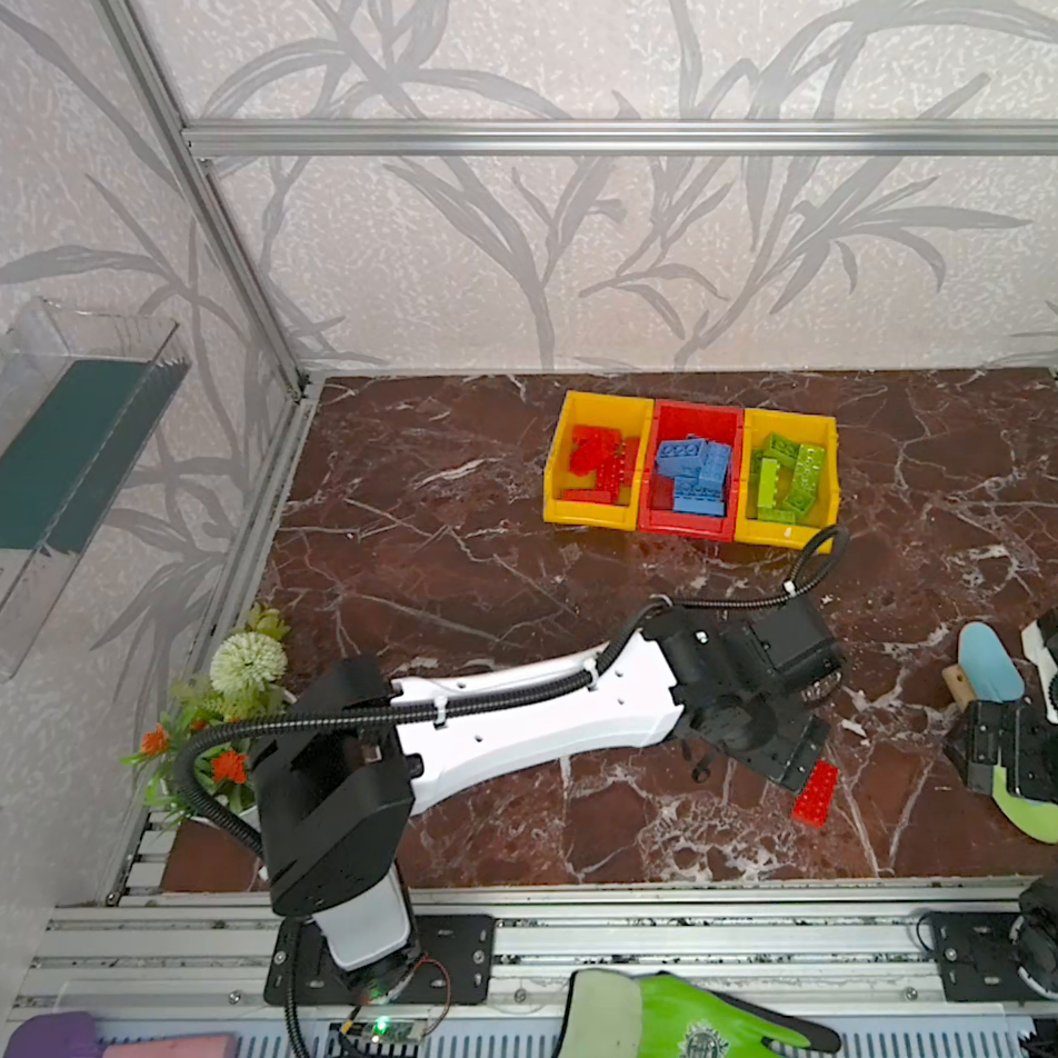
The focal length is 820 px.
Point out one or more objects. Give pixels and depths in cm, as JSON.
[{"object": "green lego near blue pile", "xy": [808, 468], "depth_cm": 109.0}, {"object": "red lego", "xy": [617, 473], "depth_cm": 108.5}, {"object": "green work glove", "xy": [674, 1042], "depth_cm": 69.9}, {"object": "red middle bin", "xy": [671, 420], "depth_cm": 111.2}]
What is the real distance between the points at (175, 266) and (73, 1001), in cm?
76.1
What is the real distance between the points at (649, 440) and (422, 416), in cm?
35.2
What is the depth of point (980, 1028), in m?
0.721
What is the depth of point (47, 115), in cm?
77.8
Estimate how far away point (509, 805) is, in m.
0.842
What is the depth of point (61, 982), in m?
0.741
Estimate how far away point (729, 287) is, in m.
1.161
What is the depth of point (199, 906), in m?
0.795
